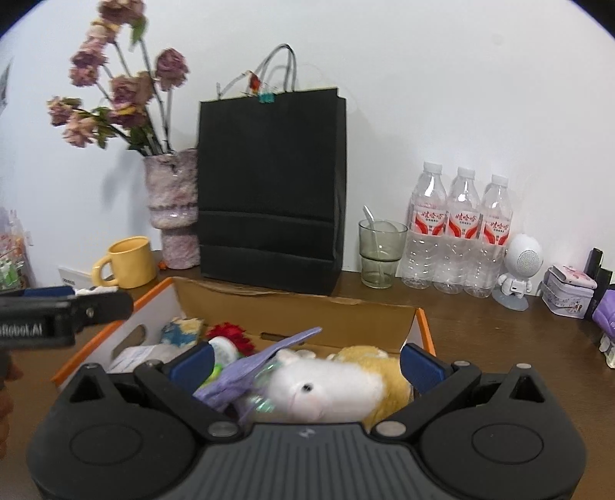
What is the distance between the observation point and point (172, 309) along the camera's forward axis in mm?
368

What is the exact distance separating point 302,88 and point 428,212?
1.055 feet

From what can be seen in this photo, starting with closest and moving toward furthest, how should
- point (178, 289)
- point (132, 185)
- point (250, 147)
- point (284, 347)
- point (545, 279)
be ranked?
point (284, 347), point (178, 289), point (250, 147), point (545, 279), point (132, 185)

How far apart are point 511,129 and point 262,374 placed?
554mm

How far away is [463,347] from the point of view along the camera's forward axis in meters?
0.352

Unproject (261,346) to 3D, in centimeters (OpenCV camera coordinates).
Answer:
(-6.1, 8.9, 35.3)

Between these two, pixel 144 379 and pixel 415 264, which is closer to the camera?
pixel 144 379

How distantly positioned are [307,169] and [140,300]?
0.962 ft

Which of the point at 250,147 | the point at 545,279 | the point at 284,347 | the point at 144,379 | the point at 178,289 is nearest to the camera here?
the point at 144,379

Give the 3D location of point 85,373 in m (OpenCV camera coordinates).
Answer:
(-0.071, 0.030, 0.066)

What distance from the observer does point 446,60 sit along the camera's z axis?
1.163 feet

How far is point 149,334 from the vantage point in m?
0.319

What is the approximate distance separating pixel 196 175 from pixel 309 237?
233 mm

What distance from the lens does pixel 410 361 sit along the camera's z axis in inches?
4.78

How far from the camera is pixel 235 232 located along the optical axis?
482mm

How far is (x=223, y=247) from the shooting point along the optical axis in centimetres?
49.7

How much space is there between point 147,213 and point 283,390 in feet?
2.205

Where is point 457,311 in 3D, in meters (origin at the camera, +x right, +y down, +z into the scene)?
(0.249, 0.058, 0.434)

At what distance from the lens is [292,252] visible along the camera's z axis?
0.464 metres

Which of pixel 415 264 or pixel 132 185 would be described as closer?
pixel 415 264

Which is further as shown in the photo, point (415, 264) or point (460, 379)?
point (415, 264)

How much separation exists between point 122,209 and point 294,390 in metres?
0.776

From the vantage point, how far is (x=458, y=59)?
34.6cm
